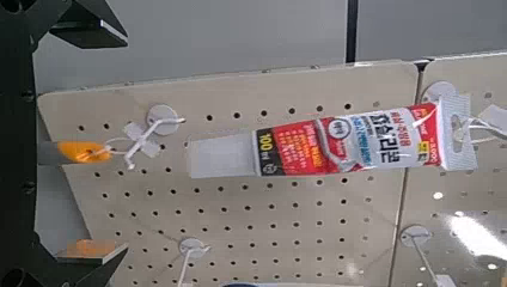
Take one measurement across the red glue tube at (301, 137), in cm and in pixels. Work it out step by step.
Real span ≈ 18.6 cm
Edge pixels: (190, 142), (452, 132)
Apparent span = √((452 - 190)² + (142 - 132)²) = 262 px
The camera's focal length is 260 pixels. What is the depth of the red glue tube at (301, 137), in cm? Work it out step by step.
Depth = focal length × real span / apparent span = 260 × 18.6 / 262 = 18.5 cm
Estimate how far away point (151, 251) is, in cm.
34.6
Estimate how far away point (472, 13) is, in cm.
27.5
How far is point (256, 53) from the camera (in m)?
0.276
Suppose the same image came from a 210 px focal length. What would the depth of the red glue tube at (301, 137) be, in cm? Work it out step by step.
Depth = focal length × real span / apparent span = 210 × 18.6 / 262 = 14.9 cm
